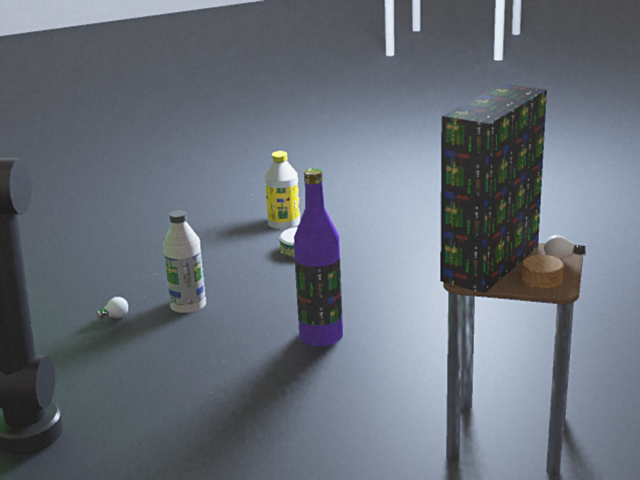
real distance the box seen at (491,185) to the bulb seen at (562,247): 0.17 metres
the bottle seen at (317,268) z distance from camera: 1.59 metres
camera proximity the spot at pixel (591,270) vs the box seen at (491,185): The box seen at (491,185)
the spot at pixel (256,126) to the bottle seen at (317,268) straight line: 1.24 metres
